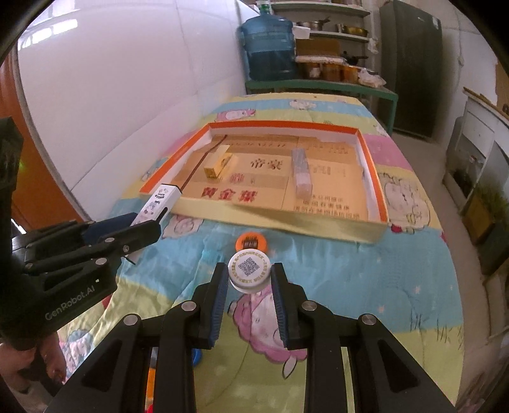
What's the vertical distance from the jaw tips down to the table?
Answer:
roughly 44 millimetres
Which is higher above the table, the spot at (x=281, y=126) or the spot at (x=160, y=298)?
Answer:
the spot at (x=281, y=126)
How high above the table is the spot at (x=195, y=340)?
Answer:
roughly 87 millimetres
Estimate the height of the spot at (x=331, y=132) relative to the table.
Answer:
roughly 20 millimetres
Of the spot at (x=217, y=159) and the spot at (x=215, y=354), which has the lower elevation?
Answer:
the spot at (x=215, y=354)
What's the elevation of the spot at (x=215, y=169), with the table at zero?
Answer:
roughly 16 millimetres
